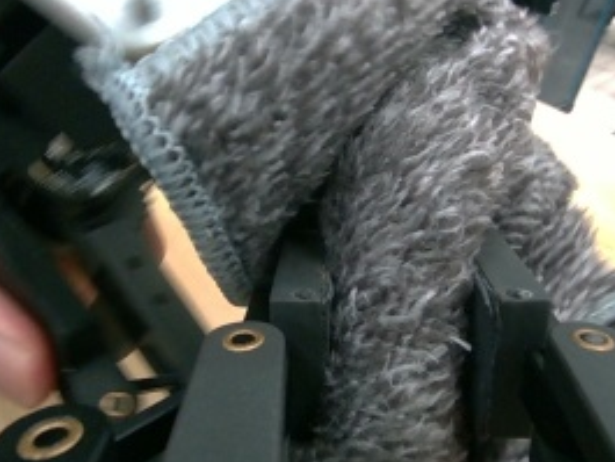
| sensor-to-spot at pixel column 398, row 84 distance | 0.081m. |
| Euclidean the spot at pixel column 31, row 196–the spot at pixel column 500, row 212 | 0.093m. |
| estimated depth of the spot at pixel column 337, row 210 | 0.083m. |
| measured depth of the spot at pixel column 493, row 458 | 0.079m. |
| camera-nearest of the spot at pixel column 523, row 112 and the spot at pixel column 31, row 196 | The spot at pixel column 523, row 112. |
